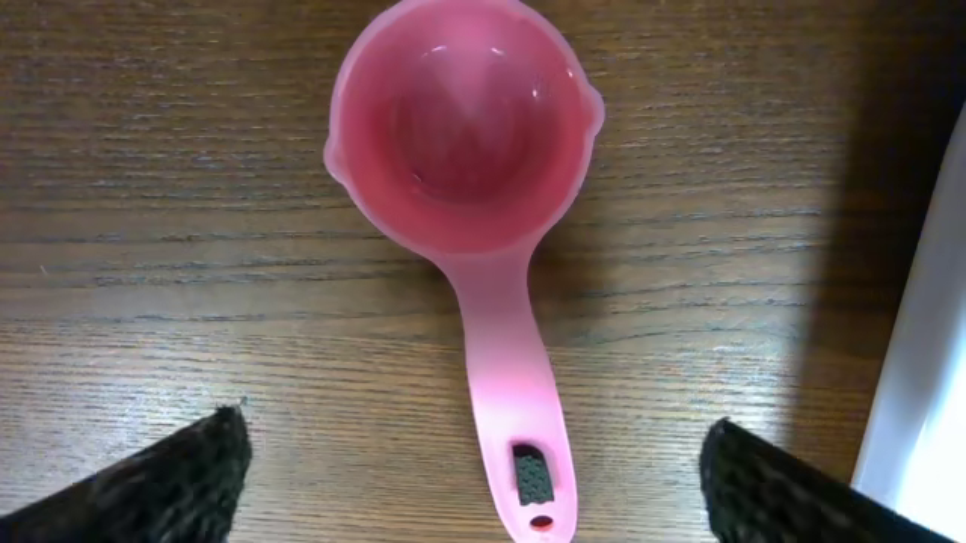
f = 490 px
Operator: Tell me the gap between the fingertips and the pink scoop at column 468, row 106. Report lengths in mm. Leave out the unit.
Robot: 70
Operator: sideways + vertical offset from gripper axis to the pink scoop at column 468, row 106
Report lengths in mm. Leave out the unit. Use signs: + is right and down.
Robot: -3, -58
